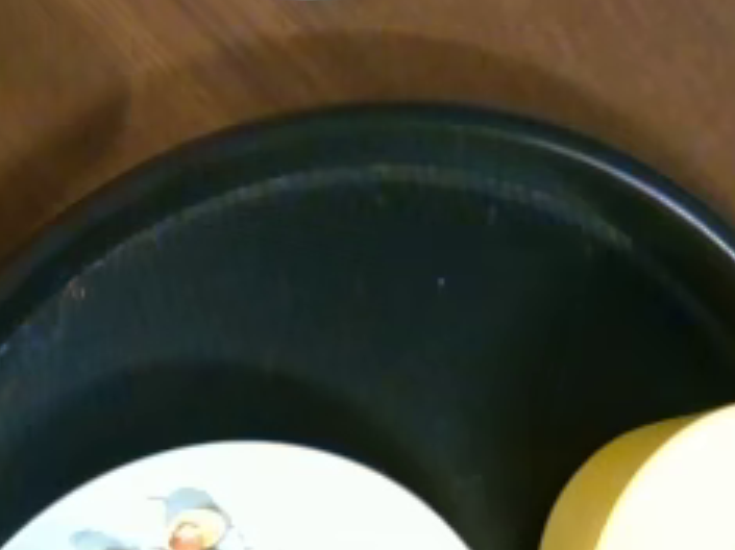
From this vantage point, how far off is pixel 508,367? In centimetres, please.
roughly 33.9cm
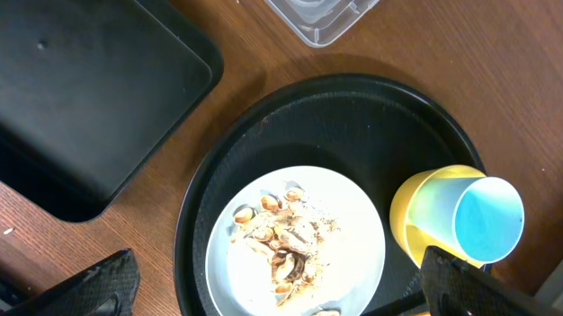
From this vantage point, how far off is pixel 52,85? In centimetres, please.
roughly 25.3cm
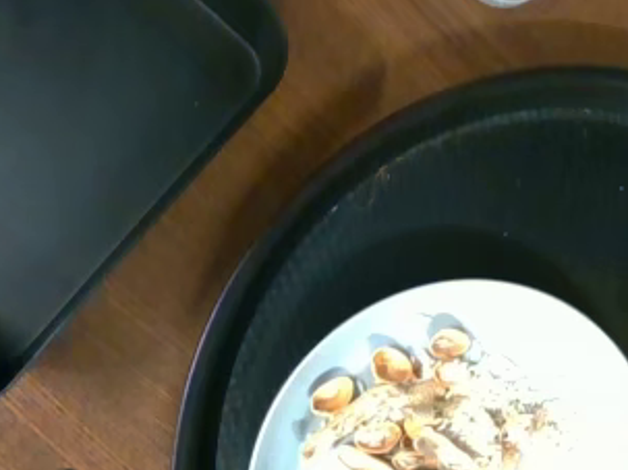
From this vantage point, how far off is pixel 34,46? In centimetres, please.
roughly 28.6cm
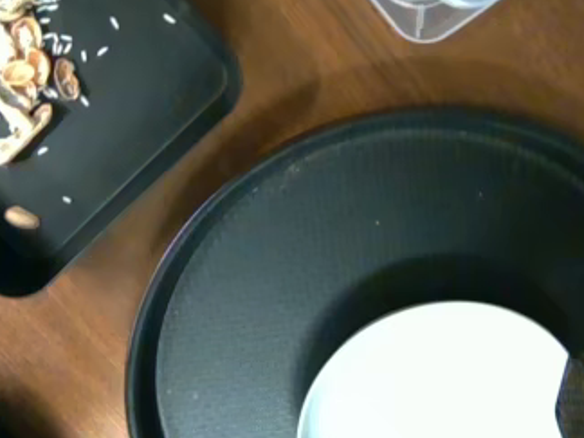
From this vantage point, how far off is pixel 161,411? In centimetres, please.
roughly 38.8cm
